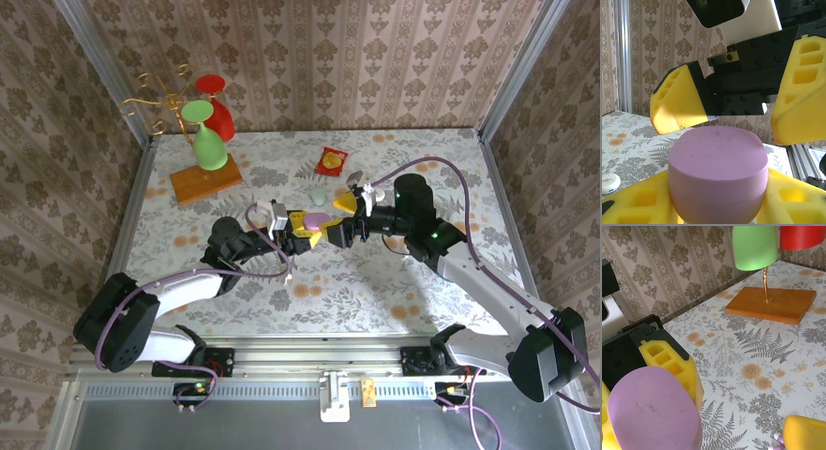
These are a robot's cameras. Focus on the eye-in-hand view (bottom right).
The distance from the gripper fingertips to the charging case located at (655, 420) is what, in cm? roughly 1.7 cm
